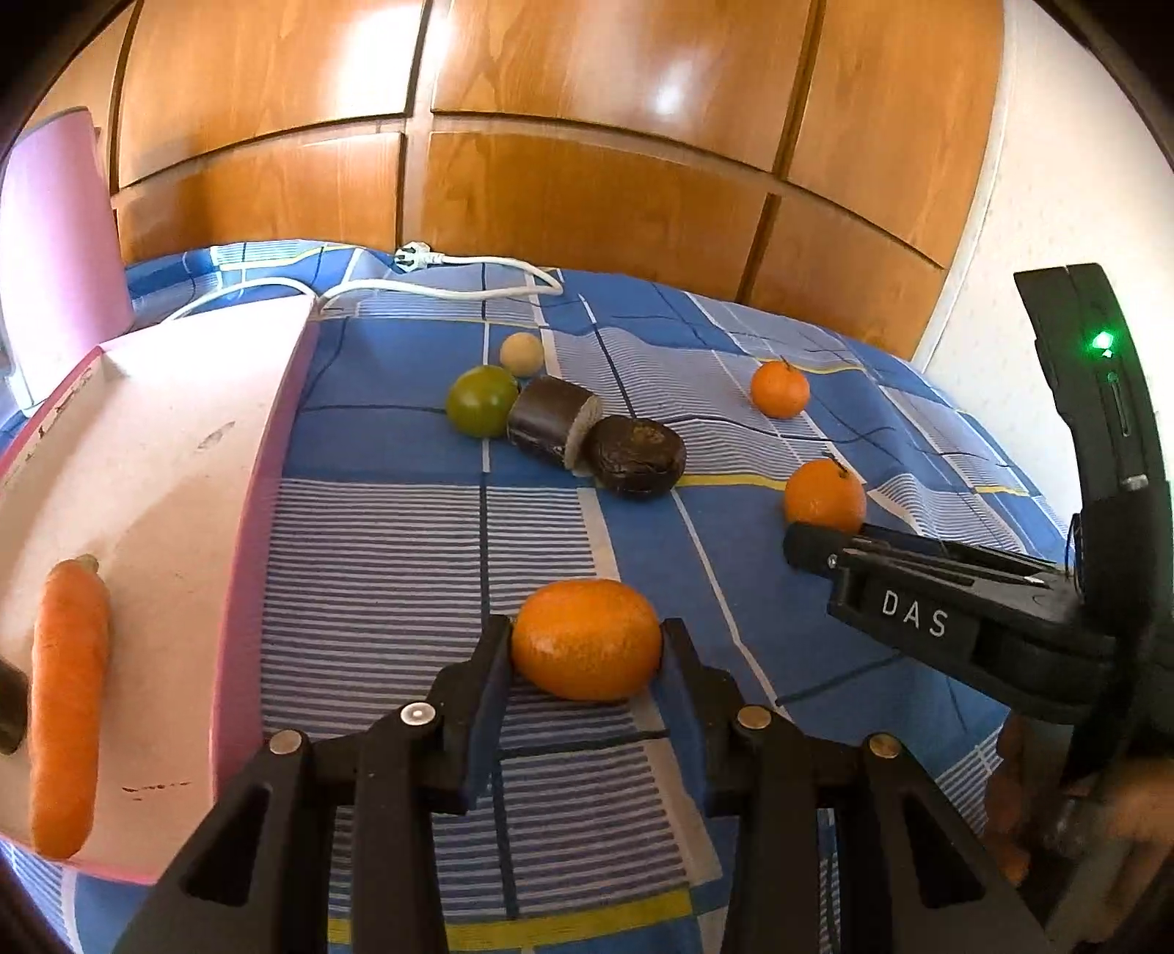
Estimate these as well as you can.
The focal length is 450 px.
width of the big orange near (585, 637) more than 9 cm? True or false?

False

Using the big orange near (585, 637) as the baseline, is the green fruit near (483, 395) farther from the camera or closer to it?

Farther

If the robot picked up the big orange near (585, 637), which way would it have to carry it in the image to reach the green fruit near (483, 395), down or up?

Up

